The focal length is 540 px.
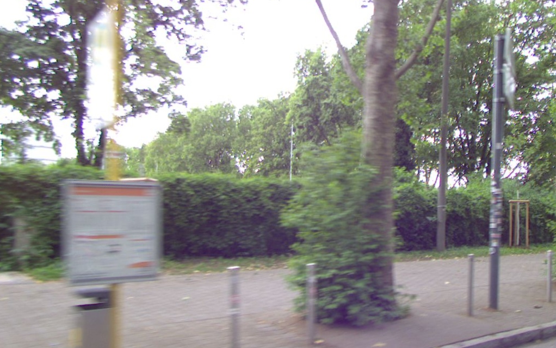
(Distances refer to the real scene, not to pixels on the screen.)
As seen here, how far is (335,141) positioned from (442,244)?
12.9 meters

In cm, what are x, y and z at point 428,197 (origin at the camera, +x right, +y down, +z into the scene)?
(571, 84, 2003)

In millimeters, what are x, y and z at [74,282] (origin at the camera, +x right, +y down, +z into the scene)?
(-1756, 908, 4755)

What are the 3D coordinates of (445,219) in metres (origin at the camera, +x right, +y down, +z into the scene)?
(6.13, 1.58, 19.20)

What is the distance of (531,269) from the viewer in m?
14.2

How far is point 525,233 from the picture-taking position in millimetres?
23798

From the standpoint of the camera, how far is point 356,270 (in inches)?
271

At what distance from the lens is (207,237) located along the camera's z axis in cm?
1499

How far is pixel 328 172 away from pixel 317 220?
1.01 m

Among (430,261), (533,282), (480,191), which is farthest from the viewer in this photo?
(480,191)

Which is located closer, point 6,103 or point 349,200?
point 349,200

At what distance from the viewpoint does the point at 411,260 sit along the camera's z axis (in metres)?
15.7

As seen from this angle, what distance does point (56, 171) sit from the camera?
1274 centimetres

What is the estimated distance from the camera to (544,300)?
9.17m

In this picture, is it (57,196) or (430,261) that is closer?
(57,196)

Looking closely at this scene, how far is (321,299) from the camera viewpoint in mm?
7003

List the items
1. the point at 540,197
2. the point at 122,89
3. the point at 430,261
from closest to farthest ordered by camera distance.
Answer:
the point at 122,89 < the point at 430,261 < the point at 540,197

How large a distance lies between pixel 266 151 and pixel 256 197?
5700 centimetres

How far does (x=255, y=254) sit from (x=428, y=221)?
7647 millimetres

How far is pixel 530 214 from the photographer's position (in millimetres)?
21809

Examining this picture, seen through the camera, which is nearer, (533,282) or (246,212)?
(533,282)

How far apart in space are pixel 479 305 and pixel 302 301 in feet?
12.0

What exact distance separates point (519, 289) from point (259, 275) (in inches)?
215
